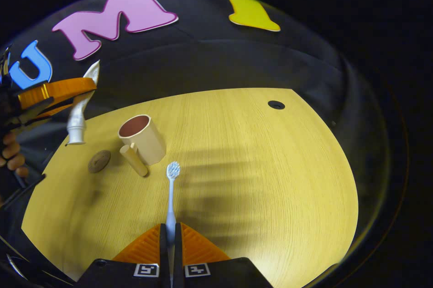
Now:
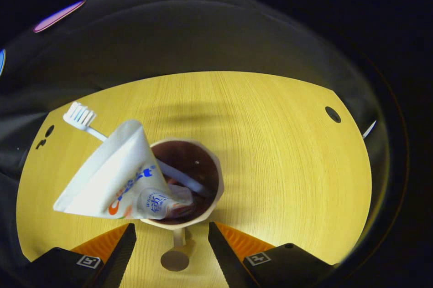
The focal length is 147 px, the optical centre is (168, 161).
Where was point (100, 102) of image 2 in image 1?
[114, 118]
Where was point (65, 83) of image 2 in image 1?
[93, 102]
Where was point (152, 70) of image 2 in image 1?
[146, 96]
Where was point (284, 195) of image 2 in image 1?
[210, 152]
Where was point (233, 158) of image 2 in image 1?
[178, 136]
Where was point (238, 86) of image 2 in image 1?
[196, 100]
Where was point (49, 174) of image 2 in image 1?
[73, 157]
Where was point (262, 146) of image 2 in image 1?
[198, 129]
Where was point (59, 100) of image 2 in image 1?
[86, 114]
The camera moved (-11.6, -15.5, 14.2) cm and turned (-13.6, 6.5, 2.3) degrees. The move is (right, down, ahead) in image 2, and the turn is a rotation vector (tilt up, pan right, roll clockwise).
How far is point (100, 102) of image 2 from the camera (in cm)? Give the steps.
Same point in image 1: (114, 118)
Lens distortion: too large to triangulate
Depth ≈ 34.8 cm
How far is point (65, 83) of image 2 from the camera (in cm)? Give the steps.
Same point in image 1: (93, 102)
Lens distortion: too large to triangulate
Depth ≈ 28.6 cm
